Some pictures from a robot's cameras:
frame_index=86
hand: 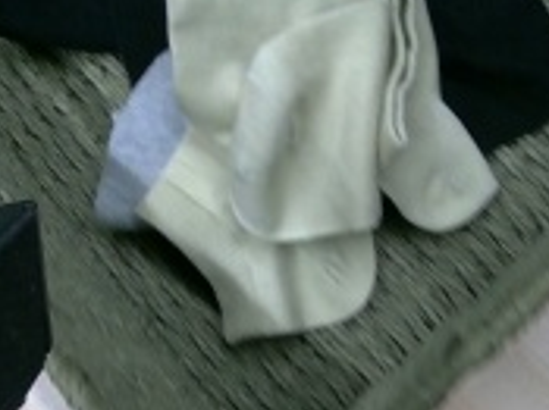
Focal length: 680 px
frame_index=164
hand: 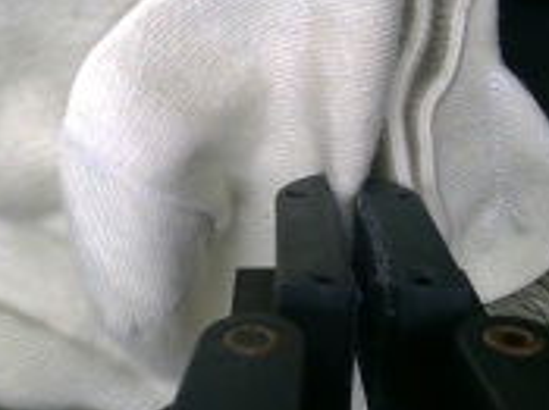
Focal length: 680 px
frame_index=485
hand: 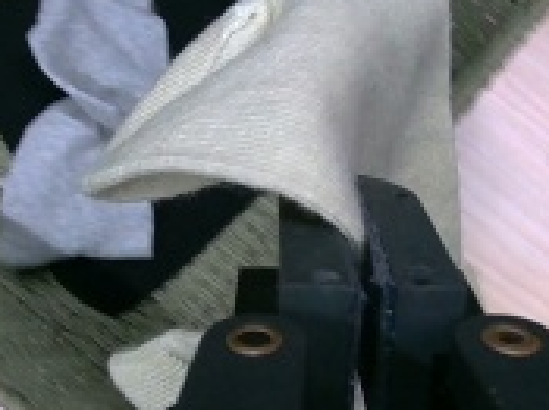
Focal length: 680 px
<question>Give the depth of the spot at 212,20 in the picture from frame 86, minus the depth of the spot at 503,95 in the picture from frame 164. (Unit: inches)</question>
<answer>4.4 in</answer>
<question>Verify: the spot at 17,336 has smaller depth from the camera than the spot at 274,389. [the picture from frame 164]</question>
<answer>no</answer>
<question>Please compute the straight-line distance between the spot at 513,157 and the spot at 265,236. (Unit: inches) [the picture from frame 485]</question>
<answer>5.6 in</answer>
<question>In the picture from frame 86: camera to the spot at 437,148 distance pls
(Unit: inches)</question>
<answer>10.3 in</answer>
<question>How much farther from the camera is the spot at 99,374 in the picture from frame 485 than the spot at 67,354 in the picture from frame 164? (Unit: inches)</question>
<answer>8.9 in</answer>
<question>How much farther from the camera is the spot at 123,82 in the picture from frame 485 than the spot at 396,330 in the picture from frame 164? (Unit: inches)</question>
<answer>10.7 in</answer>
